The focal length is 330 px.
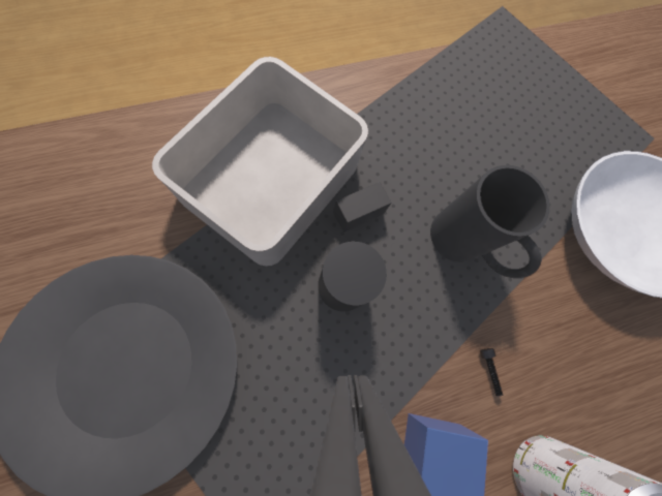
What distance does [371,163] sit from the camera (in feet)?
1.33

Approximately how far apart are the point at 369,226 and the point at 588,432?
1.040ft

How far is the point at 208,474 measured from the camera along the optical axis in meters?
0.31

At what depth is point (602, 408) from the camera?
1.175 feet

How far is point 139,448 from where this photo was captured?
303 mm

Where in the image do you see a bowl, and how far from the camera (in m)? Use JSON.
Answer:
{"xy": [623, 219], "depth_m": 0.413}

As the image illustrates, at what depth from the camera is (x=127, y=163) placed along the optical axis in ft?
1.25

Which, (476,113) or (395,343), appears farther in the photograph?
(476,113)

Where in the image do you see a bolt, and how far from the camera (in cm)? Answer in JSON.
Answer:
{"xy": [491, 367], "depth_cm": 34.8}

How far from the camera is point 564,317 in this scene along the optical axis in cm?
38.0

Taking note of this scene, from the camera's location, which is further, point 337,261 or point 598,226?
point 598,226

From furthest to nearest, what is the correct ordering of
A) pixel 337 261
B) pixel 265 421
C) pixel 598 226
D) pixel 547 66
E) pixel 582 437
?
pixel 547 66 > pixel 598 226 > pixel 582 437 > pixel 265 421 > pixel 337 261

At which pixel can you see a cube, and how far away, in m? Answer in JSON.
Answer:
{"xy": [447, 456], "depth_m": 0.283}

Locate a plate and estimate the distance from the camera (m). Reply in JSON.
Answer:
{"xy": [114, 378], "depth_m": 0.320}

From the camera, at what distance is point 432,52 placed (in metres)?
0.46

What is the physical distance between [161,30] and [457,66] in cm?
143.7

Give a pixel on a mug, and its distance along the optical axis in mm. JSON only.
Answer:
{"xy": [505, 207], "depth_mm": 345}

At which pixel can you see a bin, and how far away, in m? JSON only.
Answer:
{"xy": [263, 158], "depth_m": 0.392}

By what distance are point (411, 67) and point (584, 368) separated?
42.3 centimetres

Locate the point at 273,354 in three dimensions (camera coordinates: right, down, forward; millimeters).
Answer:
(-59, 110, 341)

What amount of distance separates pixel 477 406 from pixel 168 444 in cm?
30.5

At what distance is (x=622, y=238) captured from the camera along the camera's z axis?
40.7 cm

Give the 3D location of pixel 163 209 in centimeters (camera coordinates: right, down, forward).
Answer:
(-18.7, -4.3, 37.1)
